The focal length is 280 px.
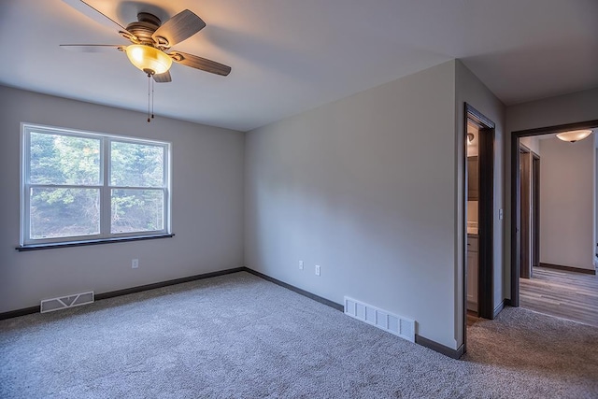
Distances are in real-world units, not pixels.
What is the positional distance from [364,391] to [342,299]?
4.47 ft

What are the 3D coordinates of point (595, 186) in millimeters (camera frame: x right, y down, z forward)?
(4999, -220, 4777)

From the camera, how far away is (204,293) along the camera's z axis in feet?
12.5

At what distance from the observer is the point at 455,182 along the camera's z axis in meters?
2.33

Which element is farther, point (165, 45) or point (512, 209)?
point (512, 209)

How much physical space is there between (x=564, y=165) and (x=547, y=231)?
123cm

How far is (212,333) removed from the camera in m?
2.73

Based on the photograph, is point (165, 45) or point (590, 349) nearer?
point (165, 45)

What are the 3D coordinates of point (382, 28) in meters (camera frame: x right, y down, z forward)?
(0.57, -1.16, 1.92)

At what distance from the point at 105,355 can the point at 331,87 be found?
10.5 feet

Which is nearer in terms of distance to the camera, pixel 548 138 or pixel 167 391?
pixel 167 391

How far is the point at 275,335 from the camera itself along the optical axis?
2688 millimetres

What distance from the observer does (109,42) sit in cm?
214

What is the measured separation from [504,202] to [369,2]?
3.00 m

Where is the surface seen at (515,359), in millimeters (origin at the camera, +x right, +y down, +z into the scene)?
(1742, 1287, 2283)

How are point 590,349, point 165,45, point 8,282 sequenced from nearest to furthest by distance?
point 165,45 → point 590,349 → point 8,282

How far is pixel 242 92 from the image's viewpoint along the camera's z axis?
10.3 ft

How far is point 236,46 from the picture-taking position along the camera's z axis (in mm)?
2170

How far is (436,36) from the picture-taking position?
2.01 meters

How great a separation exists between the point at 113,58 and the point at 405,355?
3469 millimetres

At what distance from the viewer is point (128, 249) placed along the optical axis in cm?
382

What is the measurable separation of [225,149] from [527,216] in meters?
5.18

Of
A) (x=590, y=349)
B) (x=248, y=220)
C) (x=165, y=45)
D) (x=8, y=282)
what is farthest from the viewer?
(x=248, y=220)
